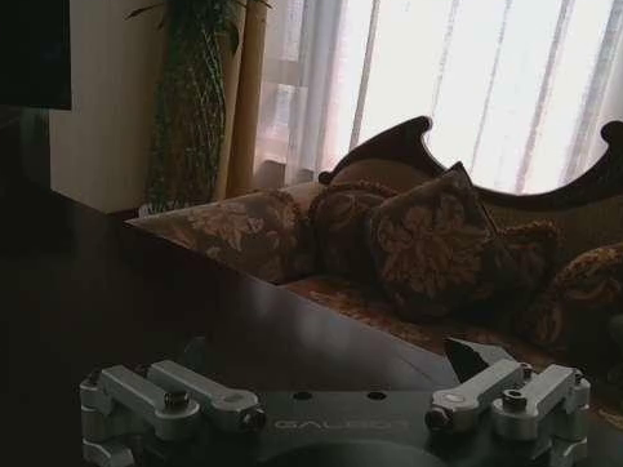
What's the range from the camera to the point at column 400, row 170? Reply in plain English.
Measured from the camera, the point at column 400, row 170 is 1662 mm away.
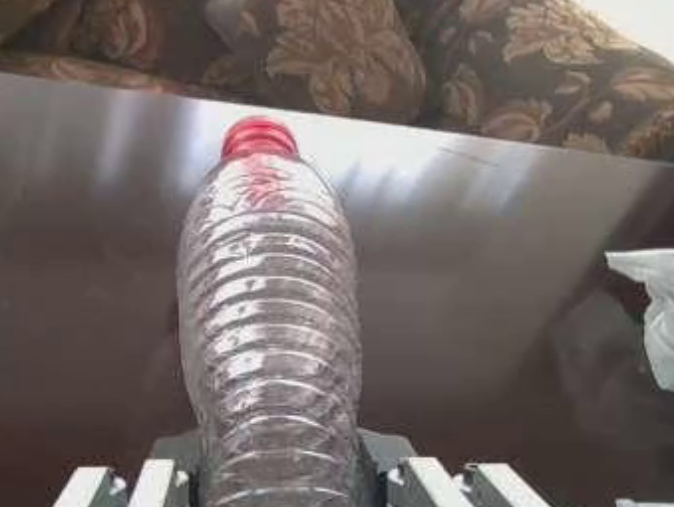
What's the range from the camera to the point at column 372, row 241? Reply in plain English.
Measured from the camera, the point at column 372, row 241 is 412 mm away.
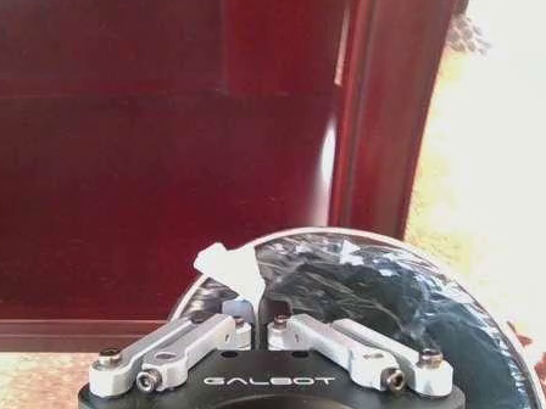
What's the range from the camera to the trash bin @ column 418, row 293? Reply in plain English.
Measured from the camera, the trash bin @ column 418, row 293 is 358 mm away.
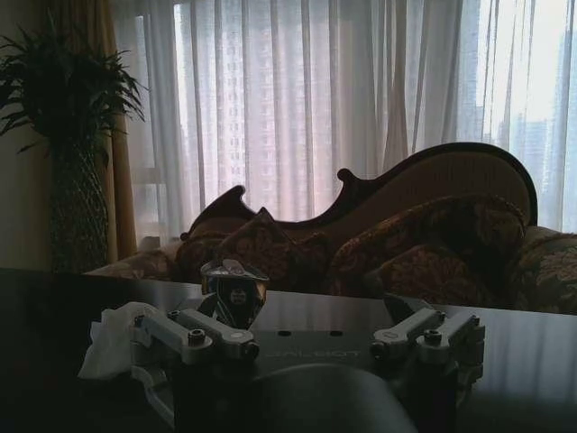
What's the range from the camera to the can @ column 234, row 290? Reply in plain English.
Measured from the camera, the can @ column 234, row 290 is 252 mm away.
